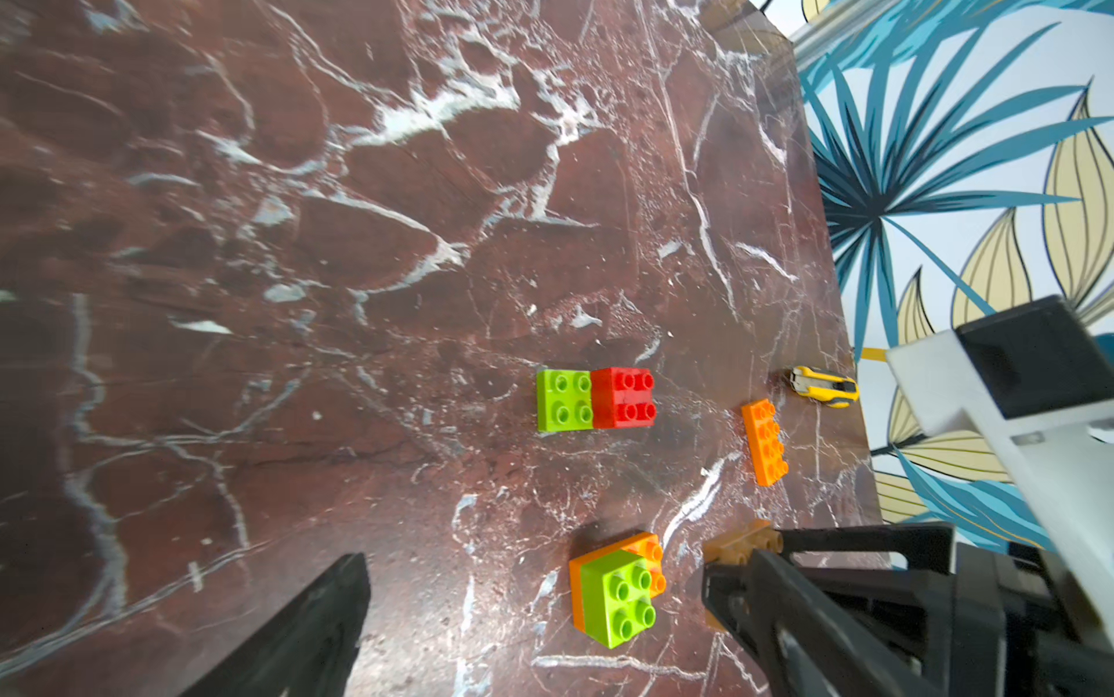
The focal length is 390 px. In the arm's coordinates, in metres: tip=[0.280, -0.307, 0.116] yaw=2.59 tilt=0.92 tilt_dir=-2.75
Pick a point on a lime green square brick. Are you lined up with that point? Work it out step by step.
Lime green square brick: at (563, 385)
Going straight down, the gripper lands at: (415, 512)
Gap right in the picture ≈ 0.072 m
Gap up in the picture ≈ 0.056 m
Picture right, in the arm's axes = (cos(yaw), sin(yaw)) = (cos(2.59), sin(2.59)) = (-0.852, 0.524)
Picture up, in the arm's axes = (-sin(yaw), cos(yaw)) = (-0.524, -0.852)
Move = gap right · picture right + gap up · picture up = 0.072 · (-0.852, 0.524) + 0.056 · (-0.524, -0.852) = (-0.091, -0.010) m
Target = tip + move = (0.280, -0.307) + (-0.091, -0.010) = (0.189, -0.317) m
Distance to move = √((-0.091)² + (-0.010)²) = 0.092 m
Lined up (within 0.02 m)? 0.092 ≥ 0.02, so no
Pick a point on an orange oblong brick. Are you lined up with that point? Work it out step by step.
Orange oblong brick: at (760, 412)
Going straight down, the gripper lands at: (415, 512)
Gap right in the picture ≈ 0.280 m
Gap up in the picture ≈ 0.051 m
Picture right, in the arm's axes = (cos(yaw), sin(yaw)) = (cos(2.59), sin(2.59)) = (-0.852, 0.524)
Picture up, in the arm's axes = (-sin(yaw), cos(yaw)) = (-0.524, -0.852)
Move = gap right · picture right + gap up · picture up = 0.280 · (-0.852, 0.524) + 0.051 · (-0.524, -0.852) = (-0.265, 0.103) m
Target = tip + move = (0.280, -0.307) + (-0.265, 0.103) = (0.015, -0.204) m
Distance to move = √((-0.265)² + 0.103²) = 0.284 m
Lined up (within 0.02 m)? 0.284 ≥ 0.02, so no
